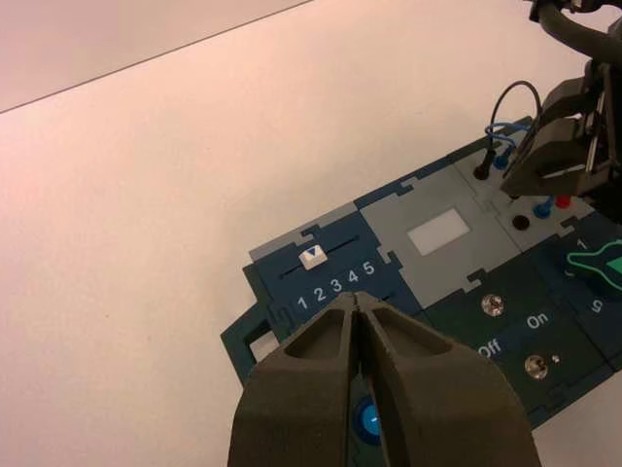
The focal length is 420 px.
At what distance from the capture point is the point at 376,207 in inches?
14.22

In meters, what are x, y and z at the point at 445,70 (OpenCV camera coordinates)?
(0.173, -0.209, 0.532)

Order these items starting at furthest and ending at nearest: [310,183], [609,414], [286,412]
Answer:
[310,183] → [609,414] → [286,412]

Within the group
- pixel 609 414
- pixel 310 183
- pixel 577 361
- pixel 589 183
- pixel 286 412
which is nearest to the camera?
pixel 286 412

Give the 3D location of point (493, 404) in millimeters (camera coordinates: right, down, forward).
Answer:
(32, 30, 71)

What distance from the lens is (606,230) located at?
1.133 ft

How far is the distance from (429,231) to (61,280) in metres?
0.36

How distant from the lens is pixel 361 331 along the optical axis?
132 millimetres

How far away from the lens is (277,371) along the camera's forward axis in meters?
0.08

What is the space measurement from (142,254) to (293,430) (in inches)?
15.87

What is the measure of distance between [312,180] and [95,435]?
1.034ft

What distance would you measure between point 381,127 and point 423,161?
0.215 ft

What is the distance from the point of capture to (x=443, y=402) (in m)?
0.07

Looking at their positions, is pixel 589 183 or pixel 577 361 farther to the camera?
pixel 577 361

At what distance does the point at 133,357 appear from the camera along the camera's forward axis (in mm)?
392

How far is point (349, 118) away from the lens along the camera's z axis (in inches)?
19.79

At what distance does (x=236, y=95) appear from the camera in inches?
20.54

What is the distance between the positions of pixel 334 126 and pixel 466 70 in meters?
0.19

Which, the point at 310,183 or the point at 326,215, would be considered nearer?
the point at 326,215

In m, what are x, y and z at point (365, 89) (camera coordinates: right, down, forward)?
(0.069, -0.180, 0.521)

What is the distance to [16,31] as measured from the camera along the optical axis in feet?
1.51

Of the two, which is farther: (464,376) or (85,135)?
(85,135)

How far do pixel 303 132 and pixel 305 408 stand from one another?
0.45 metres
